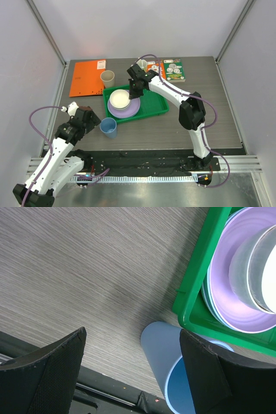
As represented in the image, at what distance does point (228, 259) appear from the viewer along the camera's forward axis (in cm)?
27.7

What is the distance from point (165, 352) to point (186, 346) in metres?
0.05

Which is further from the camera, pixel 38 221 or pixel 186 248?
pixel 186 248

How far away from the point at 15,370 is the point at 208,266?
226mm

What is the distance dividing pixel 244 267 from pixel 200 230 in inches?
4.09

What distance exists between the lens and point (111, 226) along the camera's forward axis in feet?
0.77

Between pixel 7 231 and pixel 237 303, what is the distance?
353 mm

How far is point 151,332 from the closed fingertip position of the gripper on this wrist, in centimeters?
10.3

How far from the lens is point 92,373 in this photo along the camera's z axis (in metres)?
0.28

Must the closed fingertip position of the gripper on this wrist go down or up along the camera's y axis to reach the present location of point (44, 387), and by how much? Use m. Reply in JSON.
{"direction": "down", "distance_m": 0.018}

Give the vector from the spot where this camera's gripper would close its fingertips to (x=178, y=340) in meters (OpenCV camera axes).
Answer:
(0.047, 0.013, 0.034)

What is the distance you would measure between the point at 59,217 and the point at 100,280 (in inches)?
3.75

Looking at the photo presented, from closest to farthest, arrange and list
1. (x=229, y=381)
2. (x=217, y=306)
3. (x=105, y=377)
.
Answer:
(x=229, y=381), (x=217, y=306), (x=105, y=377)

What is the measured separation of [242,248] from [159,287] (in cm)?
12.4

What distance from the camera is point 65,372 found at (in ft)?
0.34

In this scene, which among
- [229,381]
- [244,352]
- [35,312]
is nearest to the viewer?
[229,381]

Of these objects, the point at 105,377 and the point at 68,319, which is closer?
the point at 68,319

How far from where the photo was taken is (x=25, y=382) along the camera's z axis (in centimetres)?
6.6

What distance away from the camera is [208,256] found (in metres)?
0.22

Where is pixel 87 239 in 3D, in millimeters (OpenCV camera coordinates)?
(-70, -99, 231)

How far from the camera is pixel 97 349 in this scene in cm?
26.5

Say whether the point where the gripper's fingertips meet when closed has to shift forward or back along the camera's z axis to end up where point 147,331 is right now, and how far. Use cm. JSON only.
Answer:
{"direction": "forward", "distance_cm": 11.4}

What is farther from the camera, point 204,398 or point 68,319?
point 68,319

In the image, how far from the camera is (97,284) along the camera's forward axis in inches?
9.69

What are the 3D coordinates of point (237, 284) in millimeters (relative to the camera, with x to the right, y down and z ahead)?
(135, -36, 228)

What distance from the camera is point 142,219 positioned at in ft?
0.81

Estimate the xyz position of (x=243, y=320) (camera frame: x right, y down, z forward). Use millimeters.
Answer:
(184, 17, 292)
